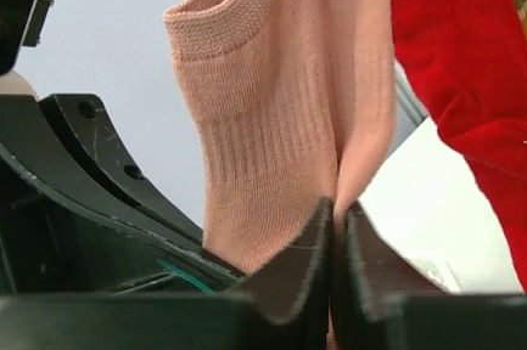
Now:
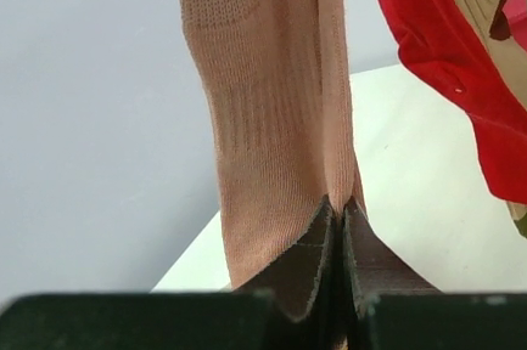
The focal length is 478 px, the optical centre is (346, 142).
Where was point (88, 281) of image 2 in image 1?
hidden
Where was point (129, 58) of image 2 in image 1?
hidden
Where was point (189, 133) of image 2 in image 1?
hidden
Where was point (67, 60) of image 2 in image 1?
hidden
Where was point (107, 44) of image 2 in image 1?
hidden
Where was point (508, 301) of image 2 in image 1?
on the gripper
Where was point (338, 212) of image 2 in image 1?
on the gripper
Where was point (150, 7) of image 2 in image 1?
hidden
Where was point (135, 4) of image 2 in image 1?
hidden
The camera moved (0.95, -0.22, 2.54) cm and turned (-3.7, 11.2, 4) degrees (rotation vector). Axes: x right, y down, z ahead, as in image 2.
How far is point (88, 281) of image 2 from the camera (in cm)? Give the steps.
In image 1: hidden, so can't triangulate
Depth ≈ 77.2 cm
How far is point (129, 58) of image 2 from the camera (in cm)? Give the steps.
In image 1: hidden, so can't triangulate
Depth ≈ 82.0 cm
